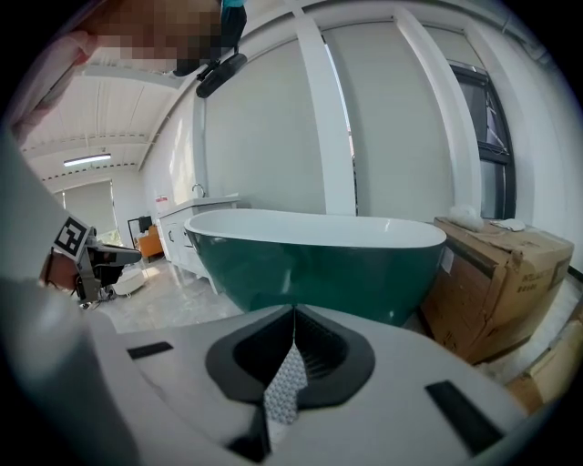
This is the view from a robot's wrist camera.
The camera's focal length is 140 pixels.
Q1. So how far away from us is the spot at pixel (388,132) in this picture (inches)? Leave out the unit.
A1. 29.3

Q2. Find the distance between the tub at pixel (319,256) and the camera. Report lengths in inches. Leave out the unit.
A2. 14.4

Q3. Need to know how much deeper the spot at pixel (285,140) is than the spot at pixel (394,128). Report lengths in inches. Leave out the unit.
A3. 14.1

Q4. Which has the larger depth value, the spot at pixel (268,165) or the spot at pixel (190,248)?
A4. spot at pixel (268,165)

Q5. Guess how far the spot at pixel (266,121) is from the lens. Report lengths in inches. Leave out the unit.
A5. 42.5

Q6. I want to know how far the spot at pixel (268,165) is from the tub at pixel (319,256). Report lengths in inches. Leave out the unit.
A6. 45.7

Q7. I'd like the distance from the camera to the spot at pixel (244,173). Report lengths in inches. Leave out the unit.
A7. 52.8

